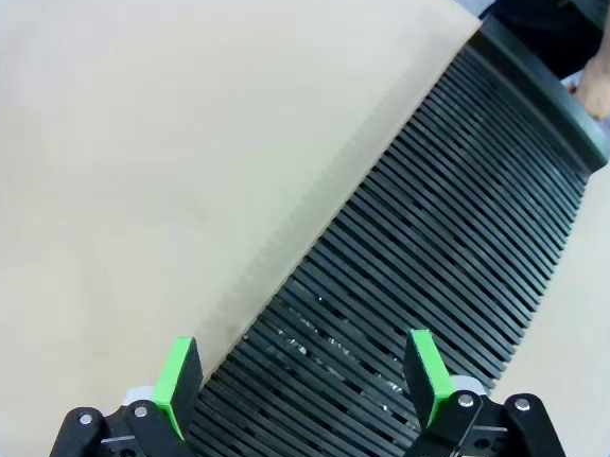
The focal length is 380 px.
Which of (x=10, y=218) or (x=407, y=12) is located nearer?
(x=10, y=218)

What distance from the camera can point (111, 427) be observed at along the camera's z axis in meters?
0.09

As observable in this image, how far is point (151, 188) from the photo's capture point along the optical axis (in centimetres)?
24.9

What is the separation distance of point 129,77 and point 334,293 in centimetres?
22.2

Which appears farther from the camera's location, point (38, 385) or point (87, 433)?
point (38, 385)

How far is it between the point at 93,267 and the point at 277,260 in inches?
5.01

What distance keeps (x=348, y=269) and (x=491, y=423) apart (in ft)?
0.51

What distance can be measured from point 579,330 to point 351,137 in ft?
0.90

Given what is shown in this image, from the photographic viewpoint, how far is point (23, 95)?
0.24m

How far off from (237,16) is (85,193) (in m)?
0.19

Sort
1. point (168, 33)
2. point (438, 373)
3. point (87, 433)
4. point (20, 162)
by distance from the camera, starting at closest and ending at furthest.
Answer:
point (87, 433) < point (438, 373) < point (20, 162) < point (168, 33)

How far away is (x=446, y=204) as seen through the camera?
10.36 inches

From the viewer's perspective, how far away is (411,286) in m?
0.24

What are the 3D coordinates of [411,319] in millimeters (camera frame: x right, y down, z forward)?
(70, 60, 241)

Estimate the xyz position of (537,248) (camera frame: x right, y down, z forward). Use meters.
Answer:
(0.188, 0.016, 0.270)

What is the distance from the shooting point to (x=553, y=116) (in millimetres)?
290

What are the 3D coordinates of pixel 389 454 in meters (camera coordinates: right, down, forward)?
(0.058, 0.151, 0.221)

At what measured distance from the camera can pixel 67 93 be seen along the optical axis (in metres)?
0.25

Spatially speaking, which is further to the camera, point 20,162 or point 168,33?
point 168,33

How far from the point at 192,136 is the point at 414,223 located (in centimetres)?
16.7

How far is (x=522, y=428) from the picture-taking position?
0.08 meters

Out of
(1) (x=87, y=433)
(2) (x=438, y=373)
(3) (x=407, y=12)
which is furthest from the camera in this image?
(3) (x=407, y=12)

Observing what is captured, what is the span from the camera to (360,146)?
11.02 inches
